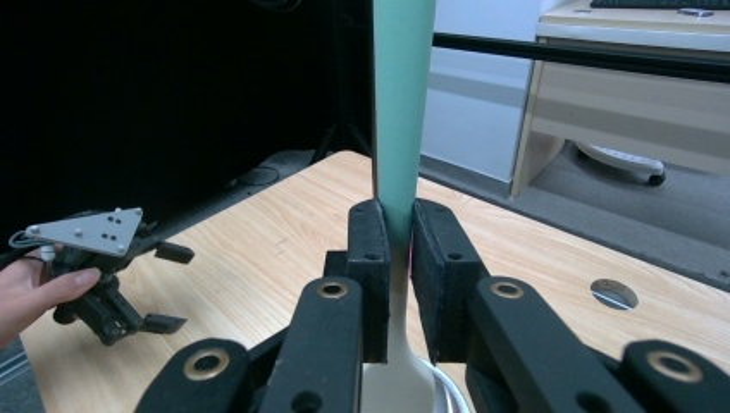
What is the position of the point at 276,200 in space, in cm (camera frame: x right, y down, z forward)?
(-15.6, -1.0, 66.6)

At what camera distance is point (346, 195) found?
668 mm

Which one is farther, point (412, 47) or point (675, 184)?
point (675, 184)

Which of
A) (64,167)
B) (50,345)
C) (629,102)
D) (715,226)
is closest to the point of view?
(50,345)

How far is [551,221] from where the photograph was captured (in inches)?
59.56

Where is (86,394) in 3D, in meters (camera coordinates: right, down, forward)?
(-0.284, 0.194, 0.381)

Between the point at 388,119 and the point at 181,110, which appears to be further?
the point at 181,110

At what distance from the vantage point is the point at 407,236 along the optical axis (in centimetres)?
10.1

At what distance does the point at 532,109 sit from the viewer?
1477 mm

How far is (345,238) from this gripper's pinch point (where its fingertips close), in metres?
0.459

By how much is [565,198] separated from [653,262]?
1.404ft

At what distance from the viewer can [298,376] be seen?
0.050m

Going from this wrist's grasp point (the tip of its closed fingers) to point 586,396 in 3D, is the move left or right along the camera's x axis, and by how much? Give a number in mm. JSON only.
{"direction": "right", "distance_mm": 19}

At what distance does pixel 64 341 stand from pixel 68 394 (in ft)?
0.267

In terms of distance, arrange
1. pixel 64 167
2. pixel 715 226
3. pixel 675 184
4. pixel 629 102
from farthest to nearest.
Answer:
pixel 675 184 > pixel 715 226 > pixel 629 102 > pixel 64 167

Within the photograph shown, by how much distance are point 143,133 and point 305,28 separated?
851 millimetres

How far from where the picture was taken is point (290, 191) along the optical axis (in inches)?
26.97

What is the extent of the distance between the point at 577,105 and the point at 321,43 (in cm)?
115.6

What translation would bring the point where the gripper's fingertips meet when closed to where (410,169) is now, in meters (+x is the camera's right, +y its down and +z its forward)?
(0.002, -0.015, -0.022)

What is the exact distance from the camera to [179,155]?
55.76 inches

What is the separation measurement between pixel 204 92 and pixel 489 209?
121.6 cm

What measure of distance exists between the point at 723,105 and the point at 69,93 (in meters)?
1.930

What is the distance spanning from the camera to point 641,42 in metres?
1.126

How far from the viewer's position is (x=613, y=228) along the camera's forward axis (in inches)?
57.33

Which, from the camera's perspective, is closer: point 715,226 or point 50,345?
point 50,345

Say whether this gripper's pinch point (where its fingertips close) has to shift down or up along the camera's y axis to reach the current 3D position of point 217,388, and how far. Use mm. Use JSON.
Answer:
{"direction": "down", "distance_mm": 18}

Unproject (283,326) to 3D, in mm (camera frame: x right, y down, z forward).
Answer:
(-96, 142, 441)
